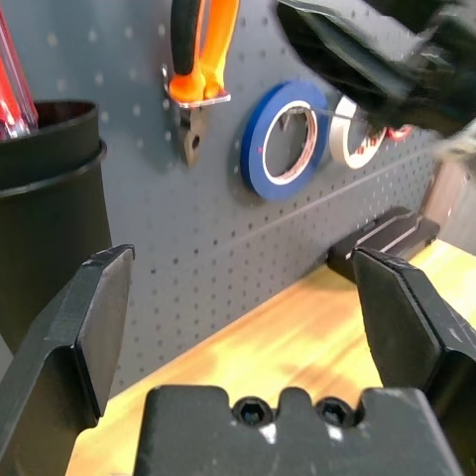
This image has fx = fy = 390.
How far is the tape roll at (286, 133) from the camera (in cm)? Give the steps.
Actual size ~ 11.4 cm
Edge pixels: (265, 199), (304, 81)
Size in pixels = sqrt((304 - 265)**2 + (199 - 81)**2) = 124 px
Distance from the camera = focal length * actual size / size in pixels = 390 * 11.4 / 124 = 35.9 cm
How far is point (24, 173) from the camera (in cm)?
13.8
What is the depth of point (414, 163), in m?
0.634
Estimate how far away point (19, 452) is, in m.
0.064
